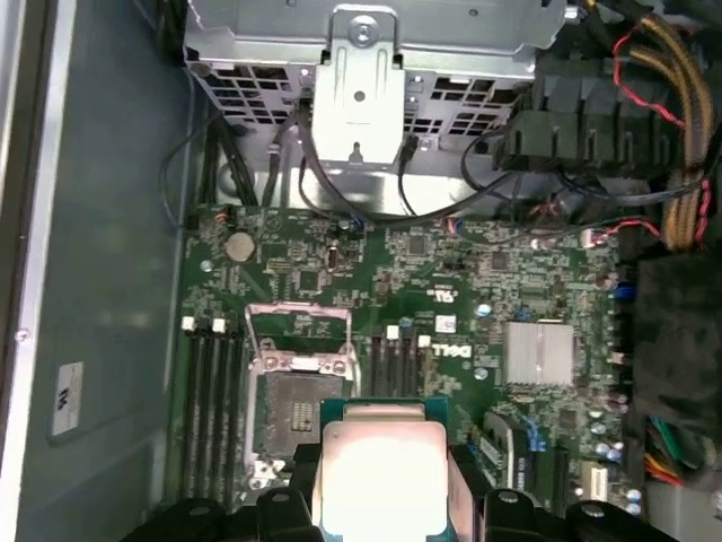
How much distance separates the camera from the spot at pixel (103, 379)? No need to be exact. Reply in plain English. Somewhere near 22 centimetres.
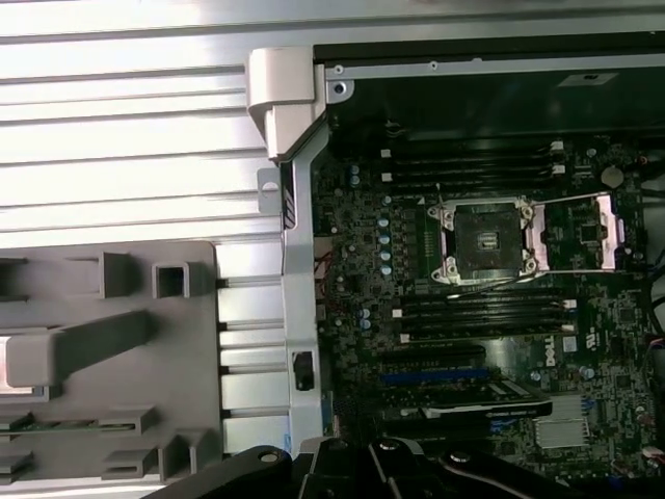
How much distance separates the camera from the spot at pixel (496, 371)? No need to be exact. Reply in plain English. Somewhere near 36 centimetres.
